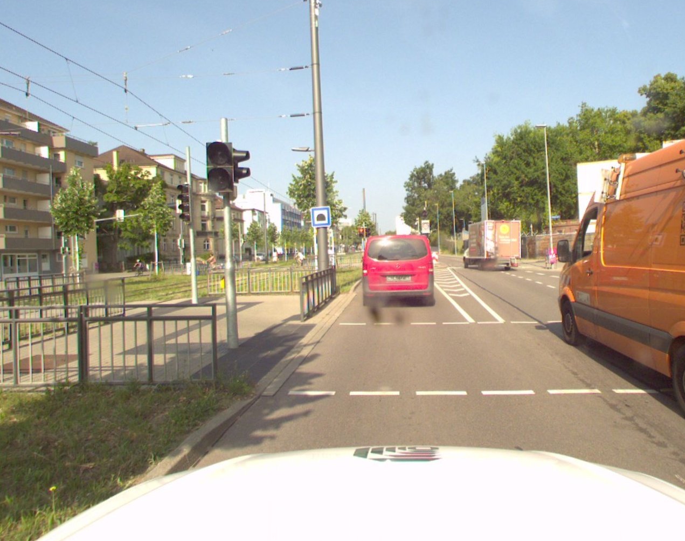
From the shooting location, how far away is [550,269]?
30271 millimetres

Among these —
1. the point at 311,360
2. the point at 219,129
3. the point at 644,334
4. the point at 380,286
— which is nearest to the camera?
the point at 644,334

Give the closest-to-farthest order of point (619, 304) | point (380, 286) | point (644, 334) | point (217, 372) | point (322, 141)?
point (644, 334) → point (619, 304) → point (217, 372) → point (380, 286) → point (322, 141)

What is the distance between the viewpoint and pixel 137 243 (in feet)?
224

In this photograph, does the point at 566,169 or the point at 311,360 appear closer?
the point at 311,360

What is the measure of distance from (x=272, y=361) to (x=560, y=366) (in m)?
3.75

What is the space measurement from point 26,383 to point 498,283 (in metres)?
17.0

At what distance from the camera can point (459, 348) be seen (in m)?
7.74

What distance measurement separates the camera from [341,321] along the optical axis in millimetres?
11068

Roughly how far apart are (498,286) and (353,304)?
6.87m

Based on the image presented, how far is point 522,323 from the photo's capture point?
33.0ft

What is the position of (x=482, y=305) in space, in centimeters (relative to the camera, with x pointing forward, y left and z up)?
(1322, -368, -88)

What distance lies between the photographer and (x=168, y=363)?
7.31 metres

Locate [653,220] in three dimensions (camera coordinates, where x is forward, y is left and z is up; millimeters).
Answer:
(4937, -3131, 492)

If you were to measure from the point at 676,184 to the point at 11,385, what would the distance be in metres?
7.08

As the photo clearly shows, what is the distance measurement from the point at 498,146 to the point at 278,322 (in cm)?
6404

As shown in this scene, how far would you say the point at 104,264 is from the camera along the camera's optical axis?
227 ft

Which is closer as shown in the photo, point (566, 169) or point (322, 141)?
point (322, 141)

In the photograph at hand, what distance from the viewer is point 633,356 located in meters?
5.48

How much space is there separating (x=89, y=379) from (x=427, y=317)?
7023 mm

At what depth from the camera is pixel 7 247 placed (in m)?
51.0

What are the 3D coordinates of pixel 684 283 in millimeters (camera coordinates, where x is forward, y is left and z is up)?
(4323, -3010, -116)

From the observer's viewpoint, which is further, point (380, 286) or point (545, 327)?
point (380, 286)
